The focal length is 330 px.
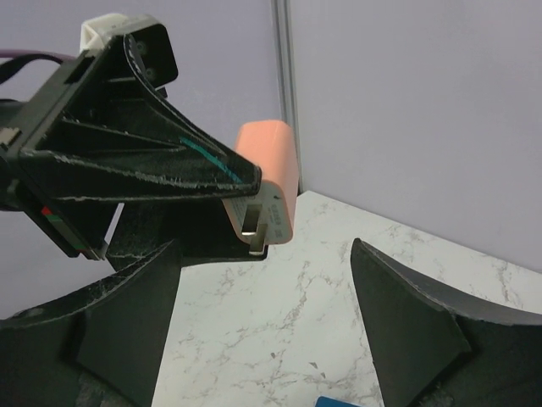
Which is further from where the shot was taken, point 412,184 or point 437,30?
point 412,184

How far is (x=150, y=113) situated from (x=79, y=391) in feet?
0.38

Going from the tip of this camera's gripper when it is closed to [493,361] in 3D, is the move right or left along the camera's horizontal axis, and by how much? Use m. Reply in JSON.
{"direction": "right", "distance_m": 0.040}

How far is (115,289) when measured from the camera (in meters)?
0.09

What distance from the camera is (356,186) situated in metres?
0.79

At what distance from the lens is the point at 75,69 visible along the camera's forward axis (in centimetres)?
16.1

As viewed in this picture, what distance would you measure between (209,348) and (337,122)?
1.745ft

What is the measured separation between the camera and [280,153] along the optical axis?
0.14 meters

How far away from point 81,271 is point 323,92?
0.61 metres

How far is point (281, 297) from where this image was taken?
23.39 inches

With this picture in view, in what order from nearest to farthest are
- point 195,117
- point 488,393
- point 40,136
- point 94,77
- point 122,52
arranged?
point 488,393 → point 40,136 → point 94,77 → point 122,52 → point 195,117

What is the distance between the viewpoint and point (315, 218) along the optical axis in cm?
79.7

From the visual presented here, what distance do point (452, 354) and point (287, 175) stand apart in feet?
0.30

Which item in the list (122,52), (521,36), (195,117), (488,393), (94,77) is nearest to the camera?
(488,393)

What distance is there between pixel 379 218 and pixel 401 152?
17.1 cm

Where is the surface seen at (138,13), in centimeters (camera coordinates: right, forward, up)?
(-21.5, 53.8, 31.3)

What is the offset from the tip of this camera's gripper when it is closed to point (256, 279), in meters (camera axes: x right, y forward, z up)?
(-0.024, 0.491, -0.124)

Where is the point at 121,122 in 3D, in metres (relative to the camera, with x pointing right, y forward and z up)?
(-0.067, 0.150, 0.037)

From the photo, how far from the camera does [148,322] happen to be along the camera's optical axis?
4.36 inches

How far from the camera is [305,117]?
2.664 feet

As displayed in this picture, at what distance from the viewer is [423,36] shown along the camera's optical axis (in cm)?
54.5

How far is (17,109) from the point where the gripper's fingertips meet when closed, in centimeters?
13.6

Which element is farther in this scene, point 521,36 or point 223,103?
point 223,103

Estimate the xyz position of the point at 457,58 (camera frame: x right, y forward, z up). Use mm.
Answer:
(301, 523, 233)

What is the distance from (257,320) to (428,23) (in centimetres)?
56.2

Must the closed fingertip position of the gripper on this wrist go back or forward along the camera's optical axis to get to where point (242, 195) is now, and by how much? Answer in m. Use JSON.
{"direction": "back", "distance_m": 0.024}
